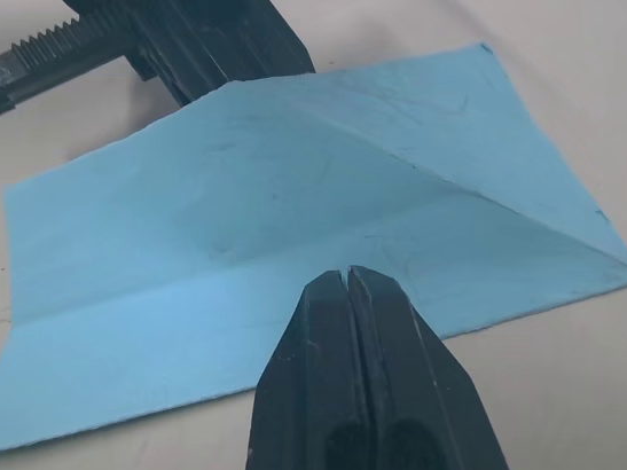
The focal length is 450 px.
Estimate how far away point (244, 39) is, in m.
0.112
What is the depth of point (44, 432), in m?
0.096
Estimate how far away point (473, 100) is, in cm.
12.7
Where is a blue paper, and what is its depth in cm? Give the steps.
Location: (167, 250)
Opposite edges: (12, 295), (557, 153)
Apparent span = √((557 − 12)² + (295 − 153)²) = 563 px
Physical span ≈ 14.9 cm
Depth = focal length × physical span / apparent span = 450 × 14.9 / 563 = 11.9 cm
